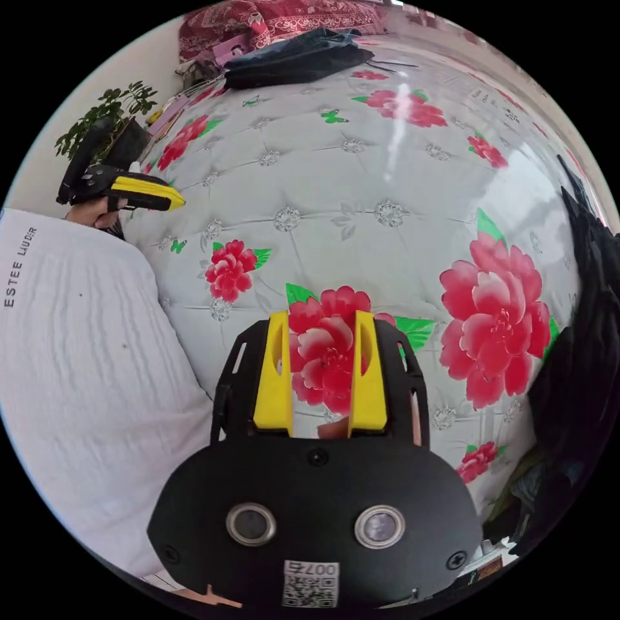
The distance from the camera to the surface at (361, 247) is 20.3 cm.
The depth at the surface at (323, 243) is 21.5 cm.
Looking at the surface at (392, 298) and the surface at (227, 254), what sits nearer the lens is the surface at (392, 298).
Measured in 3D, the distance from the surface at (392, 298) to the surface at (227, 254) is 24.0 cm.
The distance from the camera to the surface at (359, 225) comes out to 20.4 cm.
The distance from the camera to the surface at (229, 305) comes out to 25.2 cm.
